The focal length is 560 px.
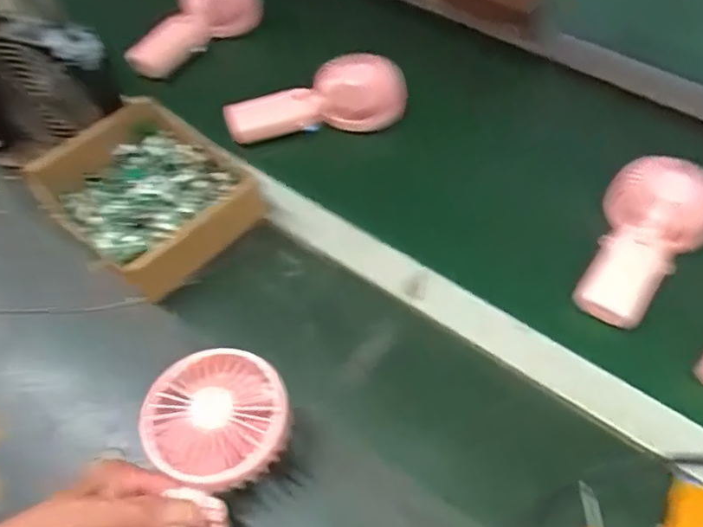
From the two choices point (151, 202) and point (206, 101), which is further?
point (206, 101)

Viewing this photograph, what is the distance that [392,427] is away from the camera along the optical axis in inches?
16.32

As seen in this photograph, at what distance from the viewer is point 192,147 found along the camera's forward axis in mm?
547

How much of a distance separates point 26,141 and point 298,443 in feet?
1.377

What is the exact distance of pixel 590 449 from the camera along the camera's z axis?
38.4 centimetres

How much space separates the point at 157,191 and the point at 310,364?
0.220 m

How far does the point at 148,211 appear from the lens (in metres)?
0.519

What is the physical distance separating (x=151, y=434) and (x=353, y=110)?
39.6cm

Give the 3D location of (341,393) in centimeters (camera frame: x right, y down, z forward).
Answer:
(-0.8, 10.0, 43.0)

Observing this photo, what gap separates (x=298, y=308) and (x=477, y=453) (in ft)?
0.609

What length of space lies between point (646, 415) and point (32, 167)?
1.833 ft

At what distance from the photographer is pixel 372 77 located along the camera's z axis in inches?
23.32

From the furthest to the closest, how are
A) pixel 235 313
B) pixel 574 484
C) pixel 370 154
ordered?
pixel 370 154, pixel 235 313, pixel 574 484

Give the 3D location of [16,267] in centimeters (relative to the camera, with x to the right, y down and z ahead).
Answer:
(-29.7, 0.4, 51.1)

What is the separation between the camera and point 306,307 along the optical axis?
0.479 meters

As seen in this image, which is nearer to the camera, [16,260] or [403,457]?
[403,457]

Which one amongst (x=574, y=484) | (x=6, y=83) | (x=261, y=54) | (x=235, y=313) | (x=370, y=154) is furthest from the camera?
(x=261, y=54)

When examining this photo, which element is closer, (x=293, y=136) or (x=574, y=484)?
(x=574, y=484)

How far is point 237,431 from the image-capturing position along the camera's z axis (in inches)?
14.01

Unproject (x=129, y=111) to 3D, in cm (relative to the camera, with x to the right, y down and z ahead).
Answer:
(-21.6, -14.8, 56.1)

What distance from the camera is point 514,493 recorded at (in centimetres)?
38.8

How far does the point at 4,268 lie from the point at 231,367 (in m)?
0.272

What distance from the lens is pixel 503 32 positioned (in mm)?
721
